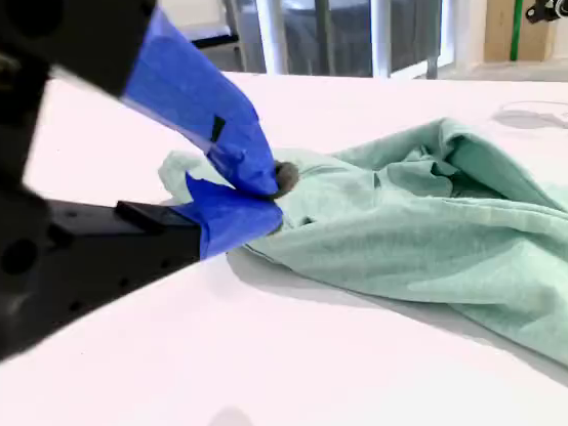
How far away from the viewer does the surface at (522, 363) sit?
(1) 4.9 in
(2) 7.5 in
(1) 4.9 in
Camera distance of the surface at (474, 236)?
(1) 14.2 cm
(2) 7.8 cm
(1) 14.2 cm
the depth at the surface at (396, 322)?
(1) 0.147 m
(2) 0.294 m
(1) 0.147 m
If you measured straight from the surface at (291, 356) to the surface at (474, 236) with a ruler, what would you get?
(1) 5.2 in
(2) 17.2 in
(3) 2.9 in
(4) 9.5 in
(3) 2.9 in
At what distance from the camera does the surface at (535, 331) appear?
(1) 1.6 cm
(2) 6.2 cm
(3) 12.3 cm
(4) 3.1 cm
(3) 12.3 cm
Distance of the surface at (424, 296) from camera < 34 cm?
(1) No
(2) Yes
(2) Yes
